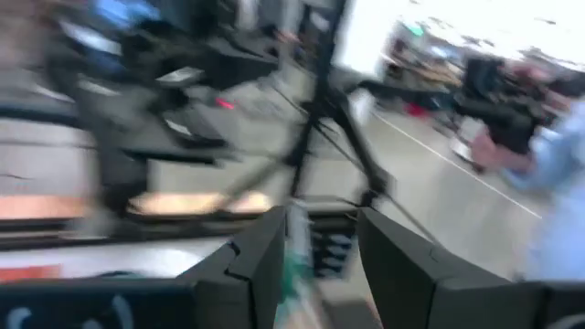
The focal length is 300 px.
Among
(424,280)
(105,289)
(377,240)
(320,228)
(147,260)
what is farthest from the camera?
(320,228)

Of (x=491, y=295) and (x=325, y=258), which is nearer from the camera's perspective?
(x=491, y=295)

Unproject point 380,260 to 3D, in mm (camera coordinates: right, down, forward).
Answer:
(24, 27, 84)

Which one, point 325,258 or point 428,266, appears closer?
point 428,266

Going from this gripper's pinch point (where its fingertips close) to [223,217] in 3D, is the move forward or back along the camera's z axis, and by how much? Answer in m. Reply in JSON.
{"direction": "forward", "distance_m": 0.634}

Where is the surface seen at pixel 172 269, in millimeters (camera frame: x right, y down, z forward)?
(-245, 204, 589)

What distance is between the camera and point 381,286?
0.084 meters

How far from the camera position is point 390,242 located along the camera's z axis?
0.077 metres

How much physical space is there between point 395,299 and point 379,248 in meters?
0.014

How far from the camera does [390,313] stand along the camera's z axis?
0.078 metres

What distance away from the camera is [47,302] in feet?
0.117

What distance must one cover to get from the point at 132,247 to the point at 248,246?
655mm

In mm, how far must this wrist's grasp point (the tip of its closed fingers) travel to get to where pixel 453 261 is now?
51

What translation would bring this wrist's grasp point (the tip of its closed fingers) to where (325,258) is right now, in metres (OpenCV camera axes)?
(0.080, 0.247, 0.758)

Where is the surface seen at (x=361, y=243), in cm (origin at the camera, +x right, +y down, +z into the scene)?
(2.2, 2.6, 9.9)

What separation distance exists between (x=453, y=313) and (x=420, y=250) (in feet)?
0.066

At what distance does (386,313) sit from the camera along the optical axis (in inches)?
3.17

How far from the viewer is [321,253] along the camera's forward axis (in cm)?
85.8

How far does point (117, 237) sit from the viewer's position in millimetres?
629

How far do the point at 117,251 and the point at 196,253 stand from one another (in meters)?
0.154

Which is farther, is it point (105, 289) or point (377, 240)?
point (377, 240)

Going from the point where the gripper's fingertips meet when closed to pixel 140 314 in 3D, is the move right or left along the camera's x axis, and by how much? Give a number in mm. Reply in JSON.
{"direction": "left", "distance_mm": 29}

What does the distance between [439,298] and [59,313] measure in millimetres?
61

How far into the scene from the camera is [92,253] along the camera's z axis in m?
0.583

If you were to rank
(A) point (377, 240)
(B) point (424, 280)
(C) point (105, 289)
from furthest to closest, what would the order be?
(A) point (377, 240) → (B) point (424, 280) → (C) point (105, 289)

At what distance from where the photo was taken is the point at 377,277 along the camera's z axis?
86mm

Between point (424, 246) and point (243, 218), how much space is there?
2.320 feet
